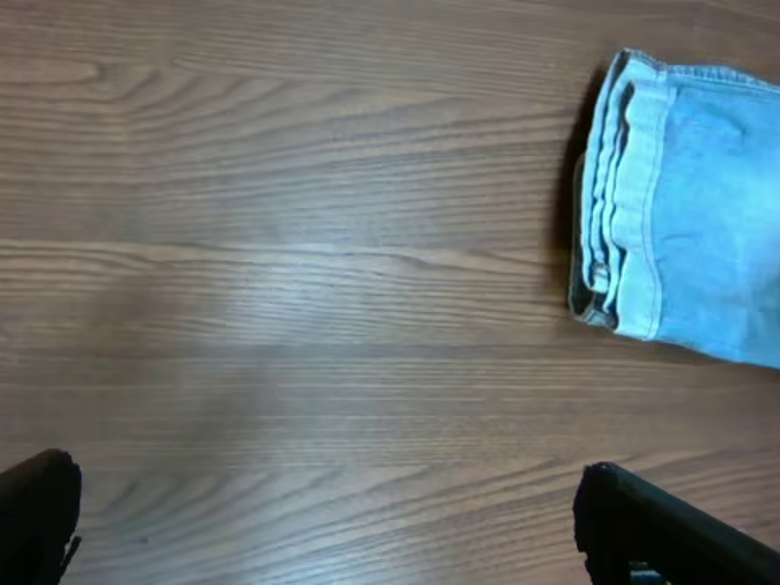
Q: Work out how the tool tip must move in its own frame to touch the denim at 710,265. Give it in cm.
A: Right 29.6 cm / down 8.8 cm / forward 30.7 cm.
